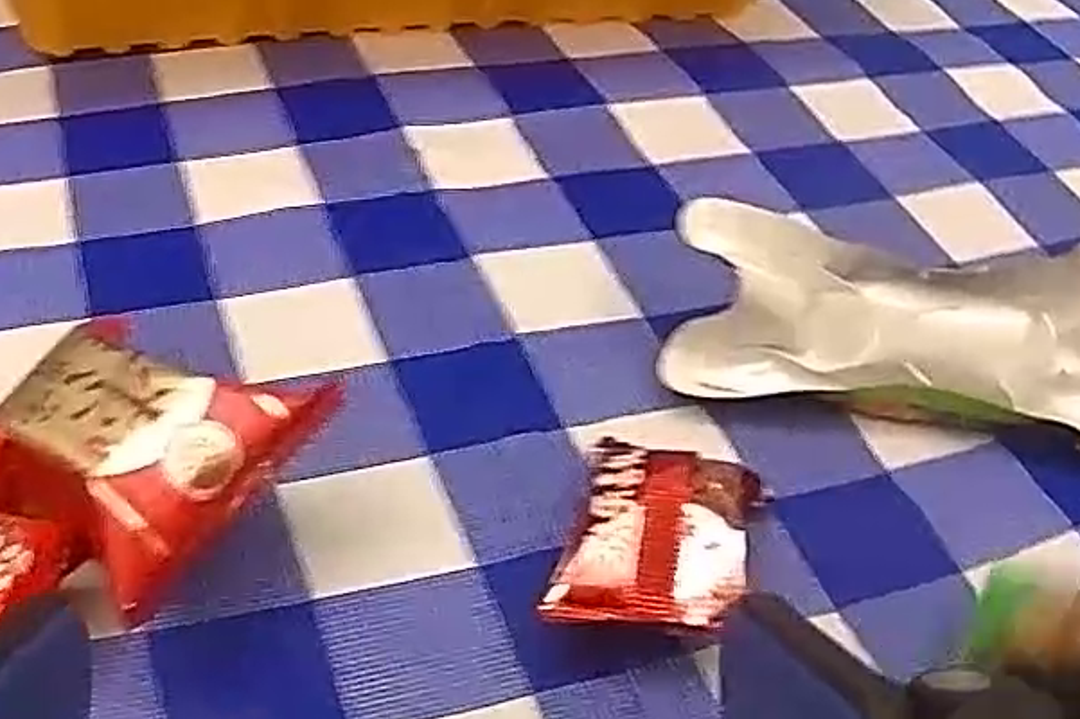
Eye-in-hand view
If this image were a map with north pointing down, which of the single red packet at pixel x=653, y=547 or the crumpled silver wrapper would lie further north? the single red packet
Cropping slivers off the image's upper edge, which object is lost sooner, the crumpled silver wrapper or the red snack pack? the crumpled silver wrapper
After a horizontal flip of the picture, would the red snack pack sit further to the right or left than the single red packet at pixel x=653, y=547? right
For an arm entering from the left edge of the camera's view, which of the crumpled silver wrapper or the single red packet at pixel x=653, y=547 is first in line? the single red packet
If the red snack pack were turned to face toward the crumpled silver wrapper, which way would it face in the image, right or left? right
